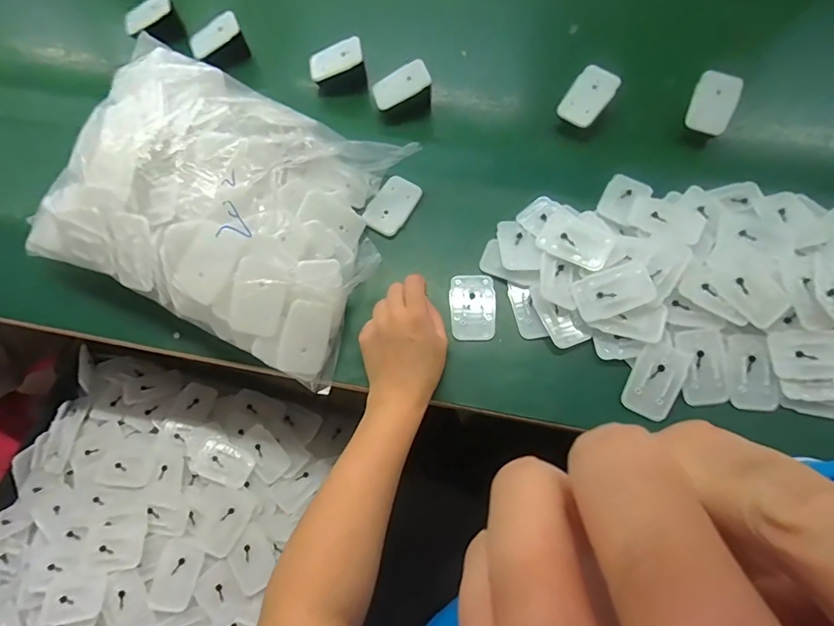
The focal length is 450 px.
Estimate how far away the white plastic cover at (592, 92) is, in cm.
52.3
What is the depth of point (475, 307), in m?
0.46
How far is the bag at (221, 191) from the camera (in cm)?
45.5
